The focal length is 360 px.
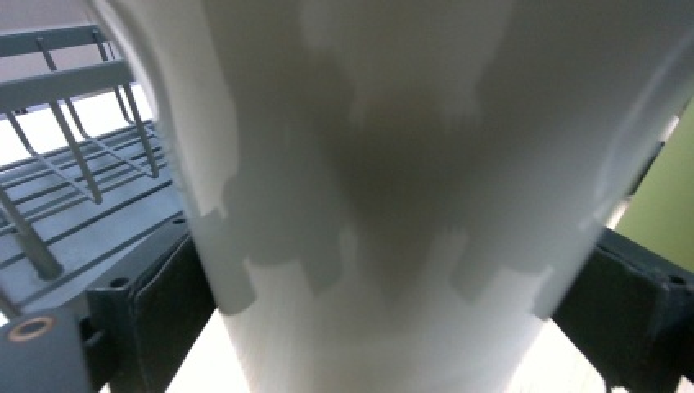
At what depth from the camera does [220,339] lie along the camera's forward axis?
0.496ft

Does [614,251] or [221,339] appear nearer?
[614,251]

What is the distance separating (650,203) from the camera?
0.163 m

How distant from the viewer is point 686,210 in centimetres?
15.0

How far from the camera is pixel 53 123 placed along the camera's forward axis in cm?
33.9

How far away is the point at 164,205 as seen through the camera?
200mm

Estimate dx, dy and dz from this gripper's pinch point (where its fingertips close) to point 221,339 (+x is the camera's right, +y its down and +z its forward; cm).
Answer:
(-6.3, 5.4, 3.8)

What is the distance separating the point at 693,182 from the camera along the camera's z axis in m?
0.148

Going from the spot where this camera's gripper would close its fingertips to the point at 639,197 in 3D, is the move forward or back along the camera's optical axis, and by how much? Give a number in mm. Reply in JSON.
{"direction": "forward", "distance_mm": 54}

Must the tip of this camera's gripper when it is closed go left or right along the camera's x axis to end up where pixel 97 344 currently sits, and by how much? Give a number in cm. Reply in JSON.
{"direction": "left", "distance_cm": 5.0}

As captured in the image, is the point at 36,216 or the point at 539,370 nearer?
the point at 539,370

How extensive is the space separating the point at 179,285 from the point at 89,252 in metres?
0.135

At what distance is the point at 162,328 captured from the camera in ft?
0.219

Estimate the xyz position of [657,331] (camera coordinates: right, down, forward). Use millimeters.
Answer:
(53, 23, 61)

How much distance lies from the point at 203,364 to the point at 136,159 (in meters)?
0.146

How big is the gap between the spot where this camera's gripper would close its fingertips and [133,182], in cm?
16.6

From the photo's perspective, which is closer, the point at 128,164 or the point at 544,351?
the point at 544,351

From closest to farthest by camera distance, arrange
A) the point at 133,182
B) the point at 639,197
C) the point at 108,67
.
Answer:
1. the point at 108,67
2. the point at 639,197
3. the point at 133,182

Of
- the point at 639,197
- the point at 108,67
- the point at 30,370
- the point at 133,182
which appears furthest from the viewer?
the point at 133,182

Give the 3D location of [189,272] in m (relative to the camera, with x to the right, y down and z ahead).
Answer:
(-0.033, 0.016, 0.074)

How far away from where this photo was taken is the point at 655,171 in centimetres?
16.1

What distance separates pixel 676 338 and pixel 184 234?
0.095 metres

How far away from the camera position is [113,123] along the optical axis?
1.103ft

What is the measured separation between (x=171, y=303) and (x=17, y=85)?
10.6cm

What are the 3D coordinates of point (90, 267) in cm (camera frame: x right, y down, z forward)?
(-12.1, 3.3, 16.6)

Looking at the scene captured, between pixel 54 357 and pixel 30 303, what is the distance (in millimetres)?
135

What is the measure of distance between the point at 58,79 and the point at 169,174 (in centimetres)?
9.8
